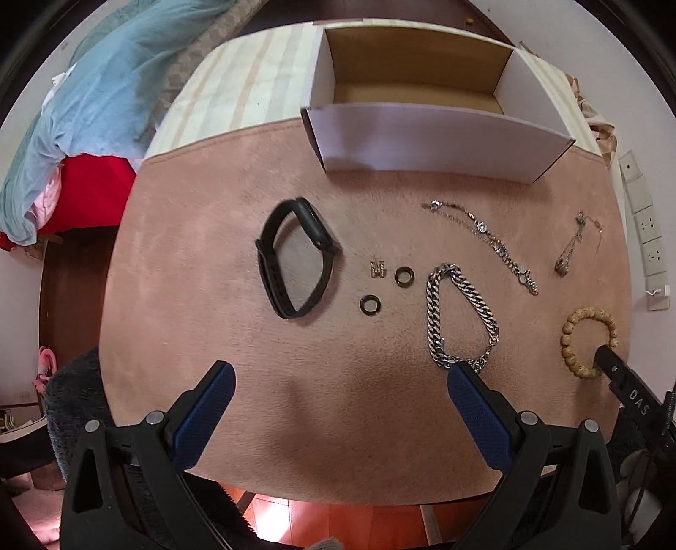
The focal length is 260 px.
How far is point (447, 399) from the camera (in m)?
0.15
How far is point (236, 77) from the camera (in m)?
0.23
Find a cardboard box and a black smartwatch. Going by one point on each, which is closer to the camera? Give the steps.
Cardboard box: pixel (397, 96), depth: about 19.0 cm
Black smartwatch: pixel (317, 233), depth: about 14.8 cm
Comparison: 14.8 < 19.0
Answer: black smartwatch
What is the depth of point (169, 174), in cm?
21.1
